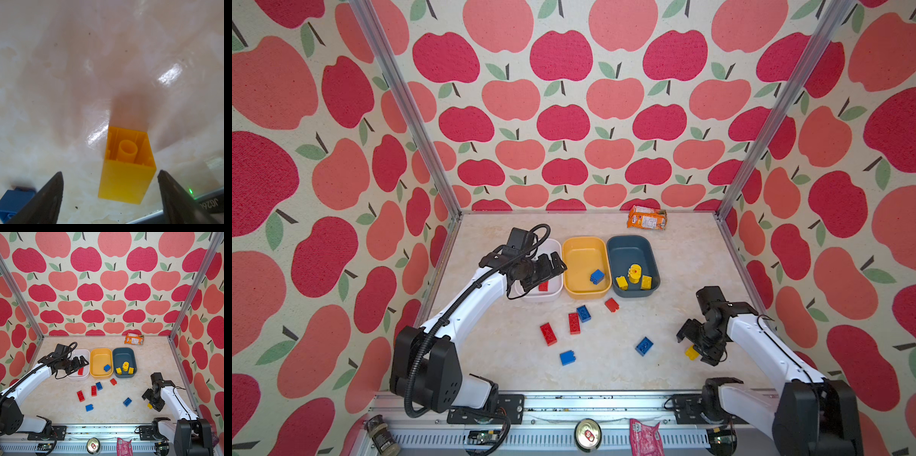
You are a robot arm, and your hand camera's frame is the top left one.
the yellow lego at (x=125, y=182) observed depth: 8.1 cm
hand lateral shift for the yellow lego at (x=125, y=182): right 1.0 cm
